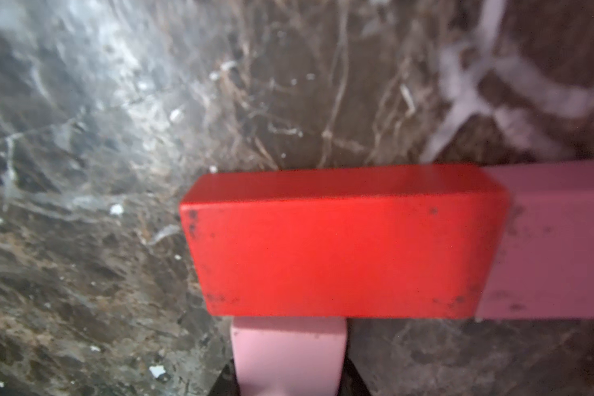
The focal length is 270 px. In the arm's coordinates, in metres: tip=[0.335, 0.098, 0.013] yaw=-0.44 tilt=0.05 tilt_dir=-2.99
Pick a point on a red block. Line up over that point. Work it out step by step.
Red block: pixel (343, 239)
Spot straight below the gripper: (288, 370)
Gap right in the picture ≈ 0.010 m
Gap up in the picture ≈ 0.060 m
Picture right, in the arm's axes = (cos(yaw), sin(yaw)) = (cos(-0.44), sin(-0.44)) = (0.905, -0.426)
Picture up, in the arm's axes = (-sin(yaw), cos(yaw)) = (0.426, 0.905)
Move = gap right · picture right + gap up · picture up = 0.010 · (0.905, -0.426) + 0.060 · (0.426, 0.905) = (0.035, 0.050) m
New position = tip + move = (0.335, 0.098) + (0.035, 0.050) = (0.370, 0.148) m
Distance to move = √(0.035² + 0.050²) = 0.061 m
Already lined up (within 0.02 m)? 0.061 ≥ 0.02, so no
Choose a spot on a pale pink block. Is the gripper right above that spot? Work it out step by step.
Pale pink block: pixel (290, 352)
Spot straight below the gripper: (288, 370)
Gap right in the picture ≈ 0.000 m
Gap up in the picture ≈ 0.028 m
Picture right, in the arm's axes = (cos(yaw), sin(yaw)) = (cos(-0.44), sin(-0.44)) = (0.905, -0.426)
Picture up, in the arm's axes = (-sin(yaw), cos(yaw)) = (0.426, 0.905)
Move = gap right · picture right + gap up · picture up = 0.000 · (0.905, -0.426) + 0.028 · (0.426, 0.905) = (0.012, 0.025) m
New position = tip + move = (0.335, 0.098) + (0.012, 0.025) = (0.347, 0.123) m
Distance to move = √(0.012² + 0.025²) = 0.028 m
Lined up (within 0.02 m)? 0.028 ≥ 0.02, so no
